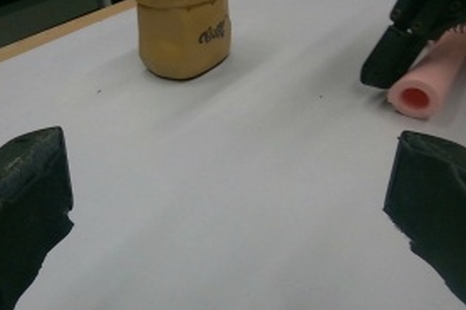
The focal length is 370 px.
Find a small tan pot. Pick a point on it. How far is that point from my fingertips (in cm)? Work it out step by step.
Where the fingertips would meet: at (235, 167), depth ≈ 11.2 cm
Small tan pot: at (183, 17), depth ≈ 27.6 cm
Forward = object depth - fingertip depth = 27.6 - 11.2 = 16.4 cm
Right of the fingertips ≈ -2.4 cm
Down from the fingertips ≈ -11.1 cm
Total distance = √(forward² + right² + down²) = √(16.4² + (-2.4)² + (-11.1)²) = 19.9 cm
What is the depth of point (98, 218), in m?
0.201
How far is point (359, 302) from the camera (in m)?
0.153
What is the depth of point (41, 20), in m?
1.667
